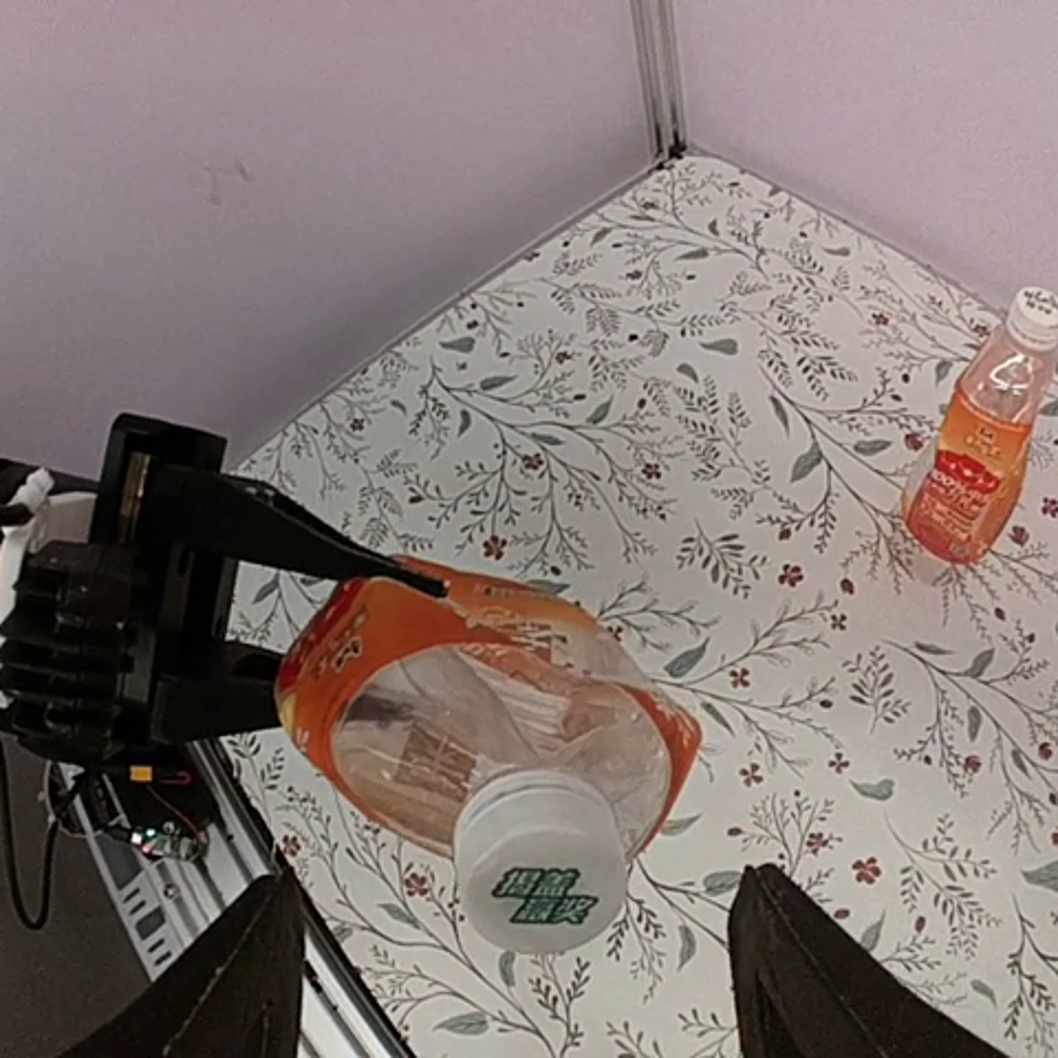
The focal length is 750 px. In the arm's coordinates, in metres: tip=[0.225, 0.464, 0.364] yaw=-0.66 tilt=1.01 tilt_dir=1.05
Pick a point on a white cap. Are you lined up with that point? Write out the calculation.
White cap: at (538, 849)
Spot straight below the gripper: (549, 915)
Gap right in the picture ≈ 0.001 m
Gap up in the picture ≈ 0.011 m
Picture right, in the arm's axes = (cos(yaw), sin(yaw)) = (cos(-0.66), sin(-0.66)) = (0.790, -0.613)
Picture up, in the arm's axes = (-sin(yaw), cos(yaw)) = (0.613, 0.790)
Move = gap right × picture right + gap up × picture up = 0.001 × (0.790, -0.613) + 0.011 × (0.613, 0.790) = (0.008, 0.008) m
Goal = tip + move = (0.225, 0.464) + (0.008, 0.008) = (0.233, 0.472) m
Distance to move = √(0.008² + 0.008²) = 0.011 m
Lined up (within 0.02 m)? 0.011 < 0.02, so yes
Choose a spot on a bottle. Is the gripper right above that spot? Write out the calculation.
Bottle: at (966, 479)
Spot straight below the gripper: (549, 915)
Gap right in the picture ≈ 0.206 m
Gap up in the picture ≈ 0.206 m
Picture right, in the arm's axes = (cos(yaw), sin(yaw)) = (cos(-0.66), sin(-0.66)) = (0.790, -0.613)
Picture up, in the arm's axes = (-sin(yaw), cos(yaw)) = (0.613, 0.790)
Move = gap right × picture right + gap up × picture up = 0.206 × (0.790, -0.613) + 0.206 × (0.613, 0.790) = (0.289, 0.036) m
Goal = tip + move = (0.225, 0.464) + (0.289, 0.036) = (0.514, 0.500) m
Distance to move = √(0.289² + 0.036²) = 0.291 m
Lined up (within 0.02 m)? 0.291 ≥ 0.02, so no
